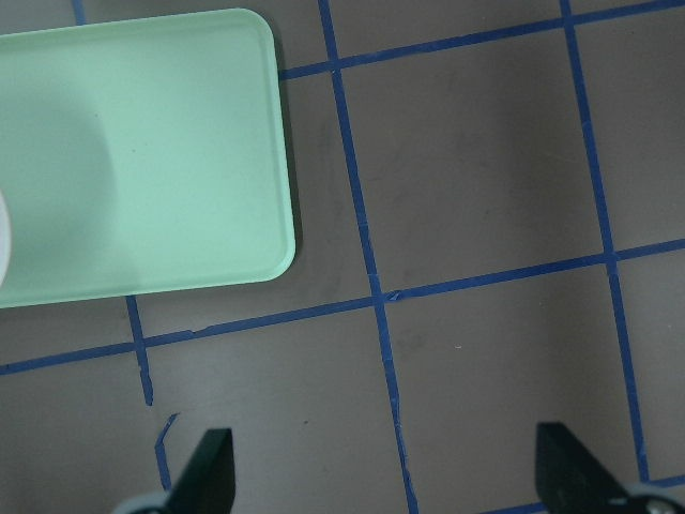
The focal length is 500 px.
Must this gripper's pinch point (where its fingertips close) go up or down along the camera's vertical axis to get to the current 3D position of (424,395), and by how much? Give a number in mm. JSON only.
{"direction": "down", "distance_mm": 80}

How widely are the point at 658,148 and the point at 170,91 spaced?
19.21 inches

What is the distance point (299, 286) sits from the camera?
1.630ft

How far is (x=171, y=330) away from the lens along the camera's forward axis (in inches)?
19.60

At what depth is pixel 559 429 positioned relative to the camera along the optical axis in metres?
0.139

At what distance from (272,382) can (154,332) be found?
5.05 inches

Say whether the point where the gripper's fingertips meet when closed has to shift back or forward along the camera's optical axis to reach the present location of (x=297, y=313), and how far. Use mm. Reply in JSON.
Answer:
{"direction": "forward", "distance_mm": 337}

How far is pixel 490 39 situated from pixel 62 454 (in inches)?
23.53

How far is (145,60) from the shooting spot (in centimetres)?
48.8

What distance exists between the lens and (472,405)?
1.646 feet

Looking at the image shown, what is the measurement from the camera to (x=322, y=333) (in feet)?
1.636

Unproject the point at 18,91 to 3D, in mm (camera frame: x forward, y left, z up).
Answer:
(488, 321, 165)

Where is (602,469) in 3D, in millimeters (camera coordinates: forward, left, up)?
(118, -62, -50)

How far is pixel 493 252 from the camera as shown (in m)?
0.497

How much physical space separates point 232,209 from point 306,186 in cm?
7.7

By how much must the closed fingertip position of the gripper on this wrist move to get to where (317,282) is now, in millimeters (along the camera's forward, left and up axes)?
(337, 39, 34)

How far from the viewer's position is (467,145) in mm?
493

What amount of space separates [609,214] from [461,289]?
16.5 centimetres

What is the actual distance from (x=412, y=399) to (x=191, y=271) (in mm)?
257

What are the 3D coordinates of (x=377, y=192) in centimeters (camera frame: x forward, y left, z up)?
(49.4, -3.3, 6.6)

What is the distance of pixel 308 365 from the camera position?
0.500 meters

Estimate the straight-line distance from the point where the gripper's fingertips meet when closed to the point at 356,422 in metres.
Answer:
0.358
